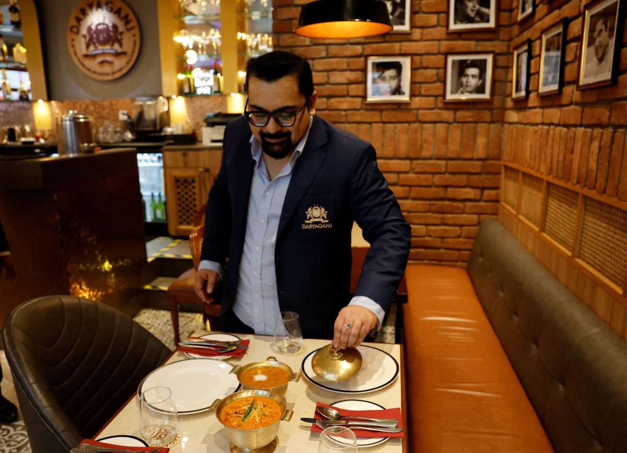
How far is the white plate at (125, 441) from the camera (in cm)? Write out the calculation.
Edge pixels: (96, 439), (148, 444)
True size across the line of sight: about 12.2 cm
Apparent size = sqrt((148 - 96)^2 + (444 - 439)^2) = 52 px
Focal length: about 470 px
Distance = focal length * true size / apparent size = 470 * 12.2 / 52 = 110.3 cm
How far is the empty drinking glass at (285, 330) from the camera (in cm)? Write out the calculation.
Edge pixels: (287, 311), (287, 354)
True size across the line of sight: about 14.1 cm
Apparent size = 354 - 311 = 43 px
Distance = focal length * true size / apparent size = 470 * 14.1 / 43 = 154.1 cm
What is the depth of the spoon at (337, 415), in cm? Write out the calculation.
Edge pixels: (316, 410), (396, 425)
True size across the line of sight: about 20.4 cm
Apparent size = sqrt((396 - 316)^2 + (425 - 410)^2) = 81 px
Distance = focal length * true size / apparent size = 470 * 20.4 / 81 = 118.4 cm
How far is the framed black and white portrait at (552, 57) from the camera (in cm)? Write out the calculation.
Edge pixels: (554, 26), (549, 94)
True size across the line of sight: about 33.9 cm
Apparent size = sqrt((554 - 549)^2 + (94 - 26)^2) = 68 px
Distance = focal length * true size / apparent size = 470 * 33.9 / 68 = 234.3 cm
